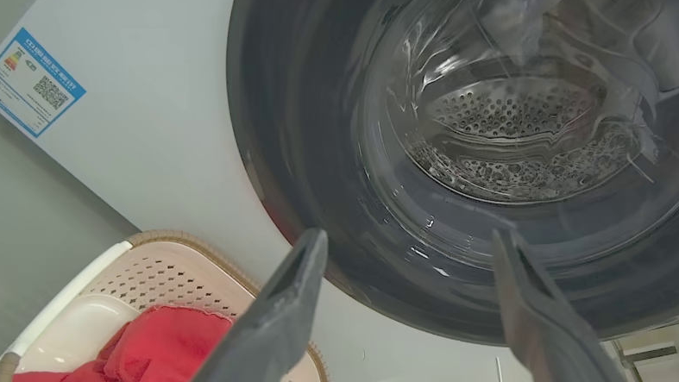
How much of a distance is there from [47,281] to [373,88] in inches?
15.19

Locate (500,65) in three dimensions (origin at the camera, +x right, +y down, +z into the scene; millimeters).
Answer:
(136, -107, 348)

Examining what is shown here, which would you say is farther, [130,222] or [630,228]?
[130,222]

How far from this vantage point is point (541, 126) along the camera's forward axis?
1.215 ft

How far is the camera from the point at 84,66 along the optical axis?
413mm

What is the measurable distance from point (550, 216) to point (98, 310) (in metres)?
0.468

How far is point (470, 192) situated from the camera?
0.424m

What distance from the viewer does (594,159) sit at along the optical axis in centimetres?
36.6

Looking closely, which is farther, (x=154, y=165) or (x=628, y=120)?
(x=154, y=165)

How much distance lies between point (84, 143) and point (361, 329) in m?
0.369

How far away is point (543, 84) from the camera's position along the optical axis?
34.7cm

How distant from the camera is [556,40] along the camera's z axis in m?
0.316

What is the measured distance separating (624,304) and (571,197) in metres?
0.124

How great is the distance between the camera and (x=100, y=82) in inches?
16.39

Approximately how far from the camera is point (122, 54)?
397 millimetres

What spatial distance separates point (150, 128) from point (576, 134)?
39.7 centimetres

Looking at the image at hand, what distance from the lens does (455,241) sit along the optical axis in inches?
16.99

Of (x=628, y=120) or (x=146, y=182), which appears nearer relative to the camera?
(x=628, y=120)

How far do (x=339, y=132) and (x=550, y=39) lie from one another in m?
0.188

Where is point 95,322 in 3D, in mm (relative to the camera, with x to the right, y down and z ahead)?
(-243, 132, 445)

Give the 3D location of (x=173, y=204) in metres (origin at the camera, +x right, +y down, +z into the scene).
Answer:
(-0.174, 0.016, 0.478)
